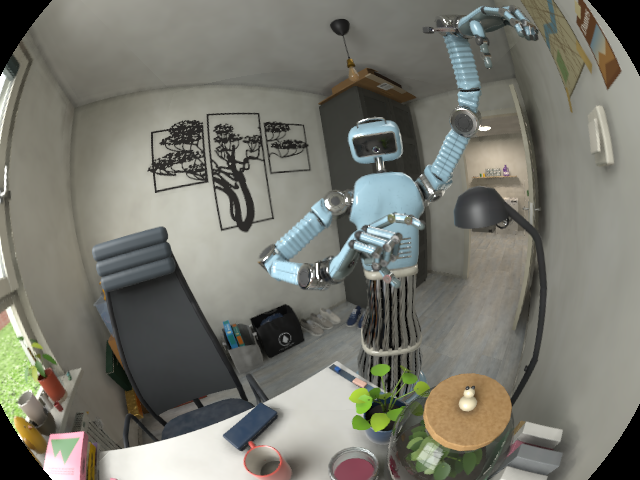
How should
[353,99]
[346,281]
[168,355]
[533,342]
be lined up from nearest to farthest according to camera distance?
[168,355], [533,342], [353,99], [346,281]

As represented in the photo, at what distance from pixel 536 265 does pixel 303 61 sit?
2992 millimetres

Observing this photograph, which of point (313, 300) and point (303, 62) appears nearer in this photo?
point (303, 62)

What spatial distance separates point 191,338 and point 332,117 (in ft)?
7.294

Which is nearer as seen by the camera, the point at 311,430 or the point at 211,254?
the point at 311,430

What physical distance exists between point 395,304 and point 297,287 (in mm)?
1461

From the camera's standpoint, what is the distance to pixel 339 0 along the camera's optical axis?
2.295 ft

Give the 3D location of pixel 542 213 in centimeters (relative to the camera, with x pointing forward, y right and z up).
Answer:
(120.5, 201.1, 23.9)

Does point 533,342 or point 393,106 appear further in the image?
point 393,106

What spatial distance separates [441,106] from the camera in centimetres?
211.2

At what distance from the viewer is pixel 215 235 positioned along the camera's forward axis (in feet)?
5.351

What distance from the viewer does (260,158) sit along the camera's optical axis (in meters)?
1.806

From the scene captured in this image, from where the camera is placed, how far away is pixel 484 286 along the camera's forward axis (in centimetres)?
214.3

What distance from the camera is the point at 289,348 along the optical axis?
1813 mm

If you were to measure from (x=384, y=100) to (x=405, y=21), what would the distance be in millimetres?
1054

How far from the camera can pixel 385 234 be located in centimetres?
37.6

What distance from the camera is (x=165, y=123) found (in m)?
1.253

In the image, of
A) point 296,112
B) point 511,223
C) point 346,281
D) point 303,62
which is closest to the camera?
point 303,62

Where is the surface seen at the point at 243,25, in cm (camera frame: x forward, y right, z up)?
(81.1, -47.6, 133.5)

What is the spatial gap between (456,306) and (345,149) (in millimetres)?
2024

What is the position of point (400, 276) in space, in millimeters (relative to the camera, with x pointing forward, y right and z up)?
(775, 305, -138)

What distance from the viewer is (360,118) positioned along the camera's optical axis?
1.750 m

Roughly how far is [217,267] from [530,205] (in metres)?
2.543
